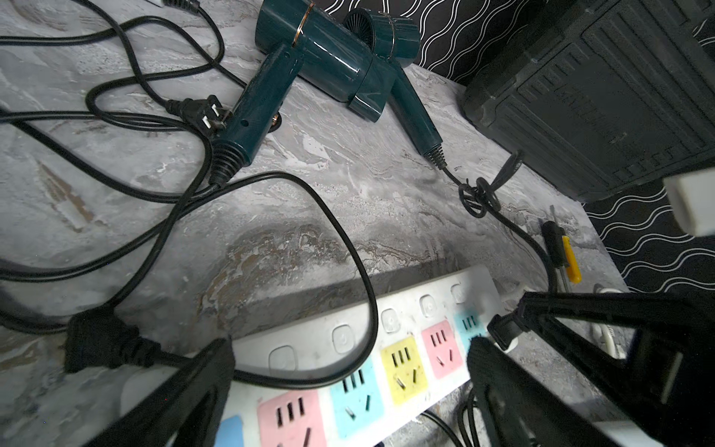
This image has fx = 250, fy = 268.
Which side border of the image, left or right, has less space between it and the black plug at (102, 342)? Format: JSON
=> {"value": "left"}
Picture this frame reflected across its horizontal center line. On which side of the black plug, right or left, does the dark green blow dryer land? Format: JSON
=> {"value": "right"}
